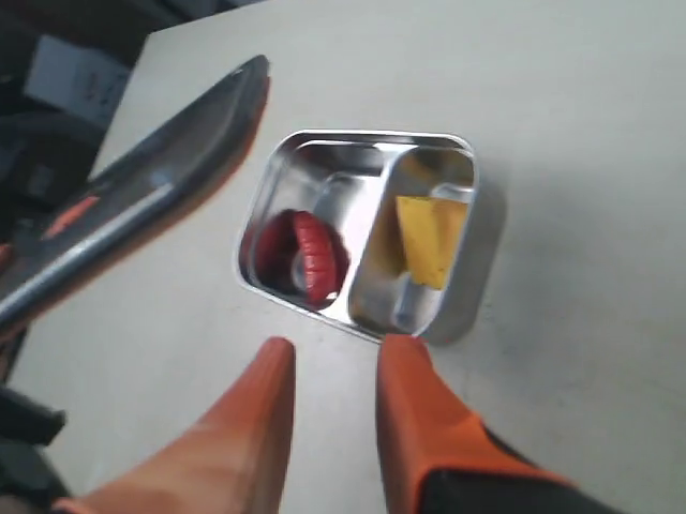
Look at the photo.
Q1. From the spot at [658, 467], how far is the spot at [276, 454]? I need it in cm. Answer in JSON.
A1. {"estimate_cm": 26.1}

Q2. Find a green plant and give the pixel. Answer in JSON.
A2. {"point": null}

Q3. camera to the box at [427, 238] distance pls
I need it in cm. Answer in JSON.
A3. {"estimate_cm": 37.9}

